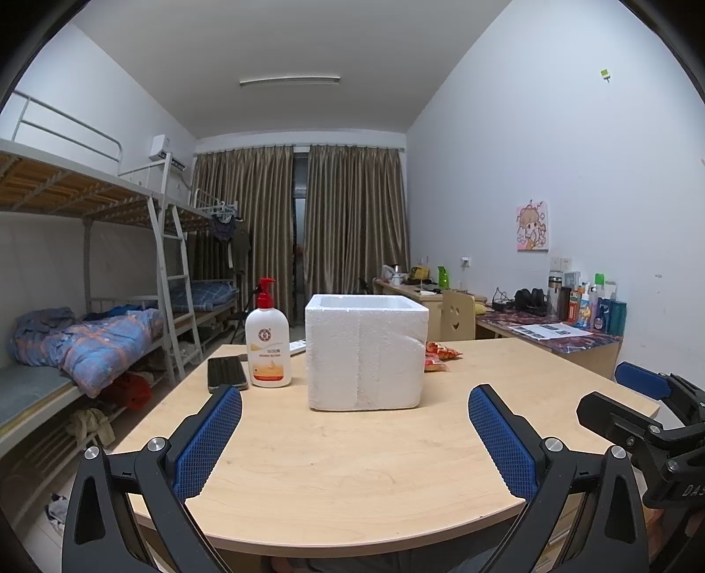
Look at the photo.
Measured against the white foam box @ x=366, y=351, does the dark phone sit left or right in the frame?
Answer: left
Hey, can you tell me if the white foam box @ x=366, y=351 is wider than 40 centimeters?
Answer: Nope.
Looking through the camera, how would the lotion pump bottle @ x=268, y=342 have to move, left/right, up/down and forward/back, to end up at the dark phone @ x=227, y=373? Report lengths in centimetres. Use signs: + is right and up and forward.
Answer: -10.2, -7.0, 3.6
